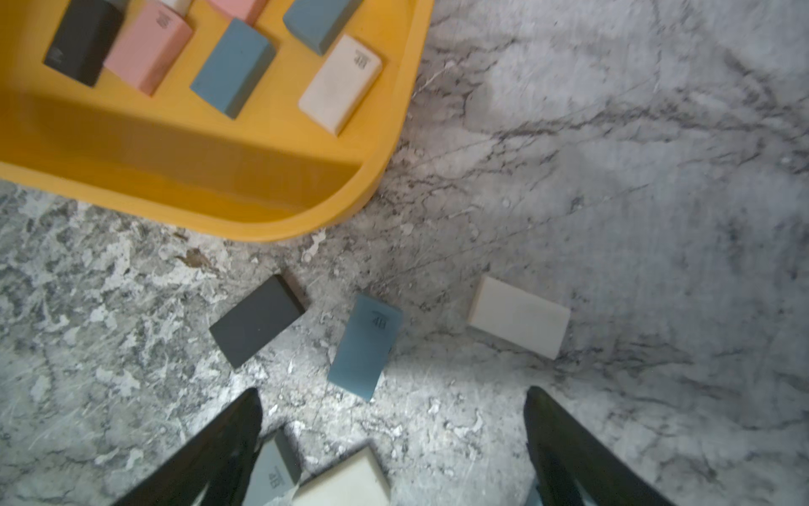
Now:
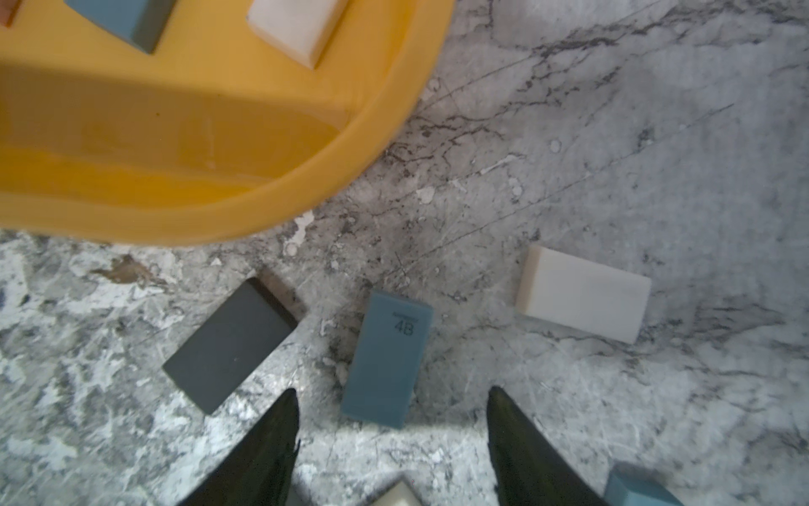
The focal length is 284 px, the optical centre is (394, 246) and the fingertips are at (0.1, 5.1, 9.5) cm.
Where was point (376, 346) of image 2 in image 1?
[357, 335]
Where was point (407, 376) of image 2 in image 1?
[377, 361]
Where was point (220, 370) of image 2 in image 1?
[246, 338]
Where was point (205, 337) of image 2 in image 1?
[239, 313]
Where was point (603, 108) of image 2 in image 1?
[544, 179]
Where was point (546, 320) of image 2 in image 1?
[488, 332]
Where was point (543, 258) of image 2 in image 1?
[486, 284]
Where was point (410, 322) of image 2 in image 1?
[384, 319]
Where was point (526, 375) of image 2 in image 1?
[472, 376]
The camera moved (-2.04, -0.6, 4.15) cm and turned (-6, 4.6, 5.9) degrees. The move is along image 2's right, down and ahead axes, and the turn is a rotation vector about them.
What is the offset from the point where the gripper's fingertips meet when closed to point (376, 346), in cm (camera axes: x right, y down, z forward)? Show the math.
In image 1: (357, 335)
Lens distortion: small
Corrected for the turn = (357, 335) rotated by (6, -4.6, -5.9) degrees = (343, 309)
Shift in y = 309 − 346 = -37 px
Pixels from centre = 309 − 246 = 63 px
Depth = (focal length × move down − pixels from centre × move ahead) / shift = (284 × (-0.6) − 63 × 4.15) / (-37) = (-170.4 − 261.45) / (-37) = -431.85 / (-37) = 11.7 cm
Right of the camera ≈ -0.7 cm
Down from the camera ≈ 3.8 cm
Offset = (right, down, depth) − fingertips = (-0.7, 3.8, 11.7) − (0.1, 5.1, 9.5) = (-0.8, -1.3, 2.2) cm
Between the fingers? no
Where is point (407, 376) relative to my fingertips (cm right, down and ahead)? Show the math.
In image 1: (377, 361)
Lens distortion: small
Corrected for the turn = (377, 361) rotated by (6, -4.6, -5.9) degrees = (365, 331)
Shift in y = 331 − 376 = -45 px
Pixels from centre = 331 − 246 = 85 px
Depth = (focal length × move down − pixels from centre × move ahead) / shift = (284 × (-0.6) − 85 × 4.15) / (-45) = (-170.4 − 352.75) / (-45) = -523.15 / (-45) = 11.6 cm
Right of the camera ≈ 0.5 cm
Down from the camera ≈ 5.0 cm
Offset = (right, down, depth) − fingertips = (0.5, 5.0, 11.6) − (0.1, 5.1, 9.5) = (0.4, -0.1, 2.1) cm
Between the fingers? no
